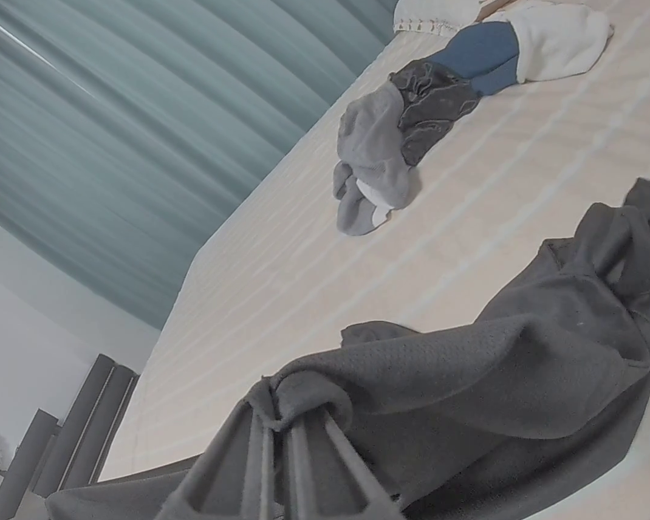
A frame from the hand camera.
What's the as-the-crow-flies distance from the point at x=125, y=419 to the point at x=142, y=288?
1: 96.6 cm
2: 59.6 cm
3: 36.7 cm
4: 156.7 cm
4
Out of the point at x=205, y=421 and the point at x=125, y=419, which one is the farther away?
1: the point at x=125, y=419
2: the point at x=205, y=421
1
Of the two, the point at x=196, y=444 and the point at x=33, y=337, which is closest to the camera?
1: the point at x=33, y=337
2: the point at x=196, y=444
2
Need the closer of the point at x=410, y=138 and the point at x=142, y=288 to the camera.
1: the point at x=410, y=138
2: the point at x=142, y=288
1
